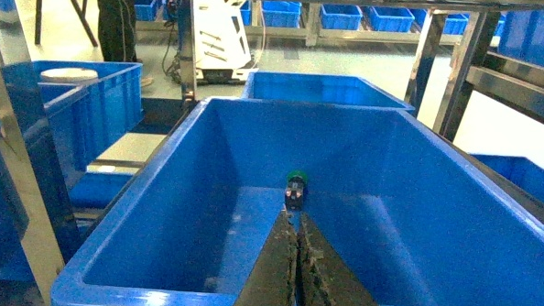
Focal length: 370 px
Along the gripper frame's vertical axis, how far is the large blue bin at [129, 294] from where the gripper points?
11.3 centimetres down
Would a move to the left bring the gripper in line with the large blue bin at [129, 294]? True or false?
true
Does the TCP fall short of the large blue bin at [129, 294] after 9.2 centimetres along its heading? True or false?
false
